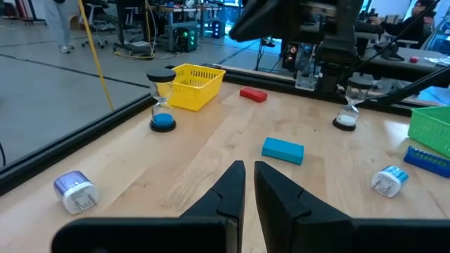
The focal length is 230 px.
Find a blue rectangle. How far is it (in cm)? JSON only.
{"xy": [283, 150], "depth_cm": 34.8}
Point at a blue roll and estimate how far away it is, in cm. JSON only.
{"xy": [389, 180], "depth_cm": 29.1}
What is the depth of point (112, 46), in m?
4.39
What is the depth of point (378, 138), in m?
0.44
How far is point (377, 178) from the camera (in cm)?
30.1
